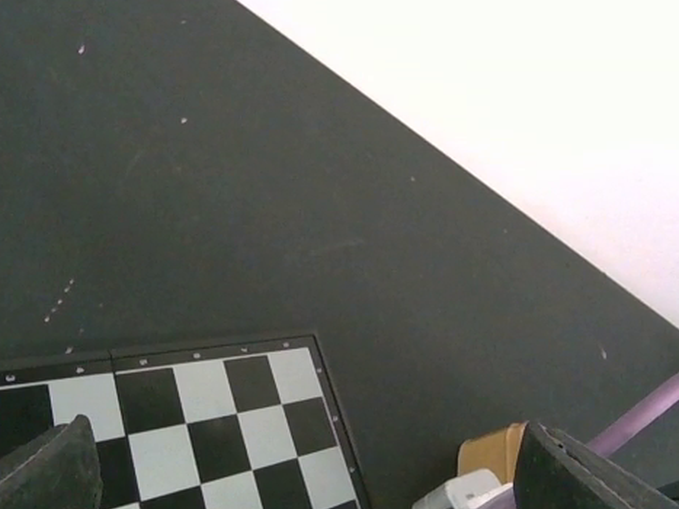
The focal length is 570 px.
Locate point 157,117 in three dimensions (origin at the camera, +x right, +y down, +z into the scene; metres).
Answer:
(-0.133, -0.100, 0.410)

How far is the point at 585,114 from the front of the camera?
0.636 meters

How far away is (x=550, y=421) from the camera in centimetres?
52.5

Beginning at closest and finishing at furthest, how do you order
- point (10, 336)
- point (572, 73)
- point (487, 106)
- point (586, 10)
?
point (10, 336) → point (586, 10) → point (572, 73) → point (487, 106)

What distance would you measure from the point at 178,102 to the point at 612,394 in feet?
1.729

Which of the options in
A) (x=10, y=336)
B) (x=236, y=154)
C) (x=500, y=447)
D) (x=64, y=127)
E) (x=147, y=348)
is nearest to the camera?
(x=10, y=336)

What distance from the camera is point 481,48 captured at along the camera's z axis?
0.596 meters

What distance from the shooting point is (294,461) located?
32.2 centimetres

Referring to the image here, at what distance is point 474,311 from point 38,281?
0.375 m

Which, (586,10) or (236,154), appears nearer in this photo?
(236,154)

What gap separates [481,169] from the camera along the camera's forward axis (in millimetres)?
710

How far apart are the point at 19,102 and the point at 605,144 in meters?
0.595

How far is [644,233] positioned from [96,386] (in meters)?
0.708

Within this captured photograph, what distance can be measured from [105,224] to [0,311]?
83 mm

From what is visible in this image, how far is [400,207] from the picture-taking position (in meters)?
0.545

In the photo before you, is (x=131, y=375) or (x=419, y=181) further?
(x=419, y=181)

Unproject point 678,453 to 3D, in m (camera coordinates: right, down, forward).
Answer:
(0.376, 0.221, 0.648)

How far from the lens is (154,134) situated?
15.76 inches

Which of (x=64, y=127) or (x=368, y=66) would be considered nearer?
(x=64, y=127)

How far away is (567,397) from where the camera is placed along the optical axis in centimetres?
56.1

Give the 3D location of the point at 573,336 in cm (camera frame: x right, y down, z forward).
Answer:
(25.2, 8.9, 62.8)

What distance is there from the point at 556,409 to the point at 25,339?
0.457m

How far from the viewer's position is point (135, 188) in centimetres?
36.6
